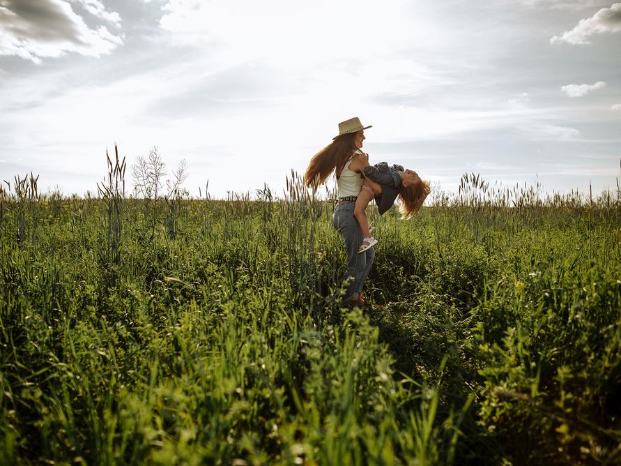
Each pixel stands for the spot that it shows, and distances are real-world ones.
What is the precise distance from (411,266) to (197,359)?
3429mm

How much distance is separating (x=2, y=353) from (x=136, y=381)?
1116mm

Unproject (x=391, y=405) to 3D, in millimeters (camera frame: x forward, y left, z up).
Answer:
(1484, -338, -722)

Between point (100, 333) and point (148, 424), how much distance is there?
988mm

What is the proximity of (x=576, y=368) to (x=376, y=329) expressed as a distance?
118 centimetres

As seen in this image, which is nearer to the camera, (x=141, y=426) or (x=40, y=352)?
(x=141, y=426)

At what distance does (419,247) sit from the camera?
15.9ft

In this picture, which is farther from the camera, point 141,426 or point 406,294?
point 406,294

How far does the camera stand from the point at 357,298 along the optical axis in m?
3.60

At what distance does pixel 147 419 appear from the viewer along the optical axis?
5.05 ft

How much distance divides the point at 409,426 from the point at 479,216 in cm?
565

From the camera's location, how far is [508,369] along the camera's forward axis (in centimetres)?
192

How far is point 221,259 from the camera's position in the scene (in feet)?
13.8

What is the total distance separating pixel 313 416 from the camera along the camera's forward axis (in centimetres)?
145

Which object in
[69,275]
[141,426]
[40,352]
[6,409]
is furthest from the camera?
[69,275]

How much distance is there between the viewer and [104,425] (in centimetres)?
174

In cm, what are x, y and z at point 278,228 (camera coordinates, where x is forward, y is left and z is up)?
(446, 41, 6)

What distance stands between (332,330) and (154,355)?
1134 mm

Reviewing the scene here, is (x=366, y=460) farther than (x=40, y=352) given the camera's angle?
No

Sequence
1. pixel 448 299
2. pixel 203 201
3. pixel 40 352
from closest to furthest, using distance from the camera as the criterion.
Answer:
pixel 40 352 < pixel 448 299 < pixel 203 201

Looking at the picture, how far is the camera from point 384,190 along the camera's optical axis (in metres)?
3.82

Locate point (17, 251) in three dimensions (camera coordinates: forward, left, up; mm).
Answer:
(3715, 3122, -197)

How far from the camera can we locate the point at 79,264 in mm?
3697
